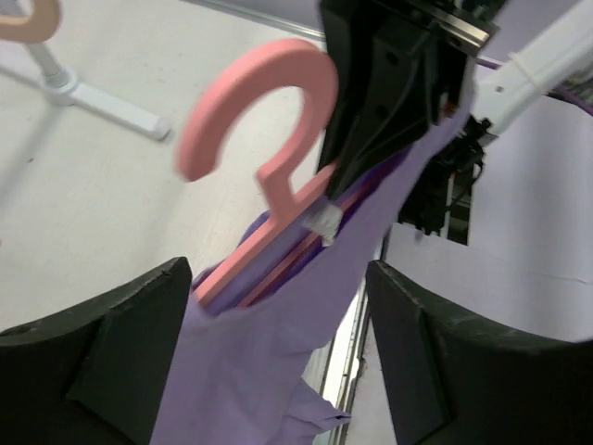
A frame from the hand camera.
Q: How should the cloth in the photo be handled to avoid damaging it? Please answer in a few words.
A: Grip gently and avoid pulling.
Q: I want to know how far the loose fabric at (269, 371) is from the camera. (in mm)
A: about 354 mm
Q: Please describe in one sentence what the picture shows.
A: A black robotic gripper is beside a pink hanger with purple fabric around it, with white bars in the background and two dark gripper fingers in the foreground.
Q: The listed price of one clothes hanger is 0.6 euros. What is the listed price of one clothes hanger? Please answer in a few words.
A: 0.6 euros
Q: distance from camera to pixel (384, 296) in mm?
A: about 122 mm
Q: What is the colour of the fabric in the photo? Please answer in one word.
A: Purple
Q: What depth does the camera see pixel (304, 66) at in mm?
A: about 138 mm
